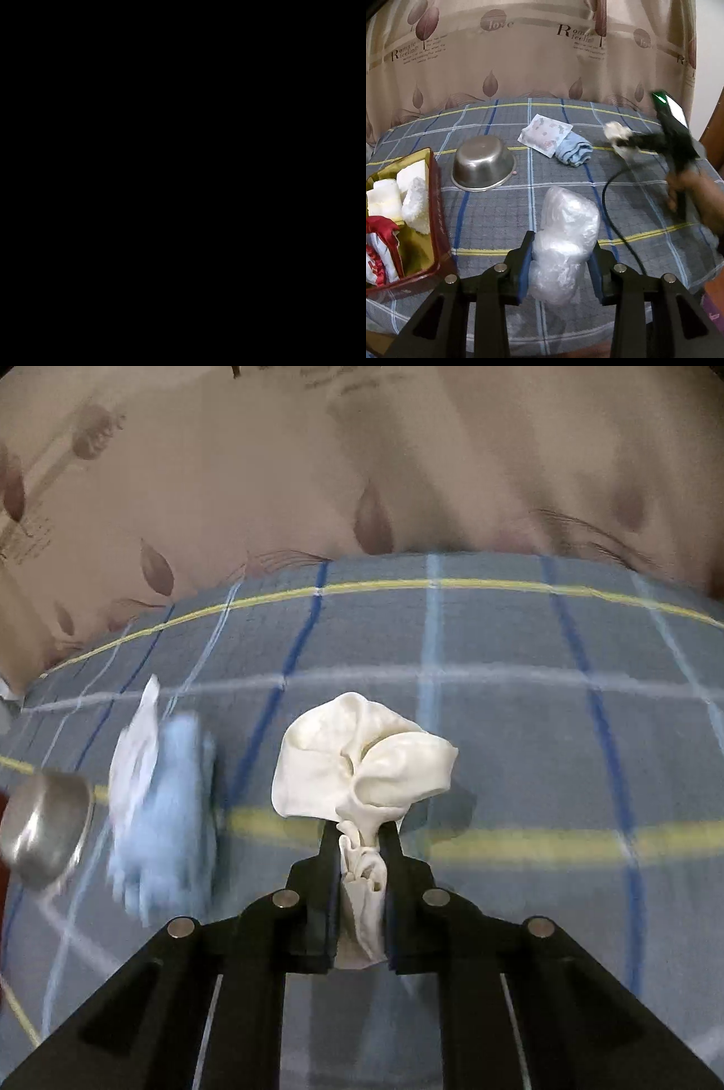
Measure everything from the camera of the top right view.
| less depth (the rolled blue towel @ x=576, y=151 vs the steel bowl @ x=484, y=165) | steel bowl |
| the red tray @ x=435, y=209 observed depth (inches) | 6.9 |
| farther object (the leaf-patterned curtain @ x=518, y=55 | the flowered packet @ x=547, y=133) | leaf-patterned curtain |
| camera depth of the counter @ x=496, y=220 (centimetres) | 21.7 |
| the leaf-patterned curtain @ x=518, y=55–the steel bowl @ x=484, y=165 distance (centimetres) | 38.9 |
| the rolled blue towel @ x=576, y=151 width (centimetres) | 5.9 |
